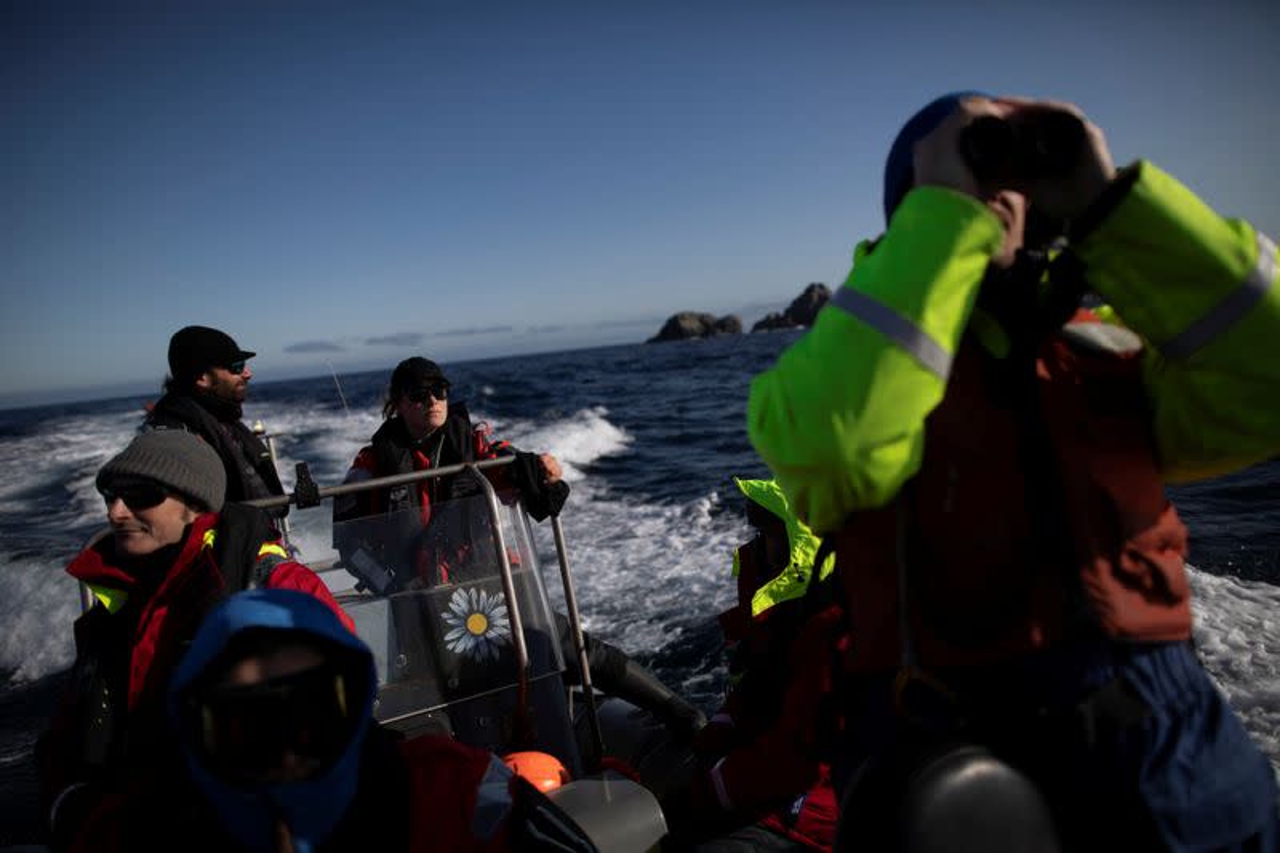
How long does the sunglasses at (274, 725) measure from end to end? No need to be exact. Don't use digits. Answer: Eight inches
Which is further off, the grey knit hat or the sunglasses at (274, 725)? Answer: The grey knit hat
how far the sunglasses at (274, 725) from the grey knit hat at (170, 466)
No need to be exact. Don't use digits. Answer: Twenty-six inches
